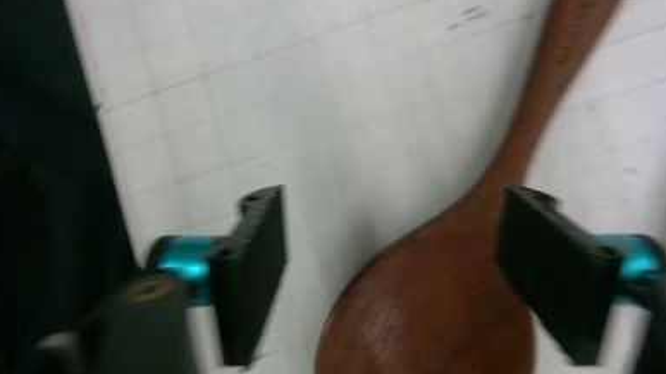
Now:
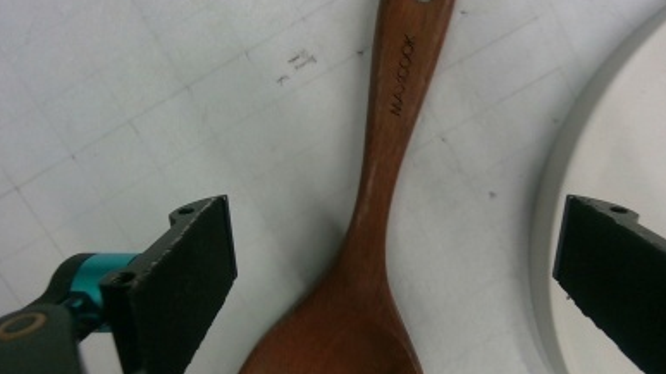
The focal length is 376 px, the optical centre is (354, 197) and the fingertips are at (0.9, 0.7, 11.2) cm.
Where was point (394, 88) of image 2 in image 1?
[564, 42]
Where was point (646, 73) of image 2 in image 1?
out of view
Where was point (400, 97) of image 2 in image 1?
[567, 50]
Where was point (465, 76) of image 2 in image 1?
[627, 54]
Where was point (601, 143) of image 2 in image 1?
out of view
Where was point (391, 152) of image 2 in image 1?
[547, 98]
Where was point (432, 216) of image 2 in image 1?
[565, 178]
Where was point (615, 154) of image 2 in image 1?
out of view
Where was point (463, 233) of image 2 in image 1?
[594, 201]
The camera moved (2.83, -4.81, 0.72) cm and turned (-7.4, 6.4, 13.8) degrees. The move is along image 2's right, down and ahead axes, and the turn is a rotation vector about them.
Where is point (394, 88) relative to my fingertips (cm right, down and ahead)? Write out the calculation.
Same point in image 1: (564, 42)
Lens distortion: small
Without the rotation = (564, 42) rotated by (7.4, -6.4, -13.8) degrees = (476, -51)
Shift in y = -51 − 88 = -139 px
Pixels from centre = -51 − 197 = -248 px
Depth = (focal length × move down − pixels from centre × move ahead) / shift = (376 × (-4.81) − (-248) × 0.72) / (-139) = (-1808.56 − (-178.56)) / (-139) = -1630 / (-139) = 11.7 cm
Right of the camera = (x − centre x) × depth / focal length = (394 − 354) × 11.7 / 376 = 1.2 cm
Down from the camera = (y − centre y) × depth / focal length = (88 − 197) × 11.7 / 376 = -3.4 cm
From the fingertips = (right, down, depth) − fingertips = (1.2, -3.4, 11.7) − (0.9, 0.7, 11.2) = (0.3, -4.1, 0.5) cm
Between the fingers? no
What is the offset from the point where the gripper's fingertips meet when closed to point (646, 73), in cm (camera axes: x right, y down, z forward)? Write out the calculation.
Same point in image 1: out of view, so can't triangulate
Estimated depth ≈ 12.1 cm
Right of the camera ≈ 9.5 cm
Down from the camera ≈ -4.1 cm
From the fingertips = (right, down, depth) − fingertips = (9.5, -4.1, 12.1) − (0.9, 0.7, 11.2) = (8.6, -4.8, 0.9) cm
Between the fingers? no
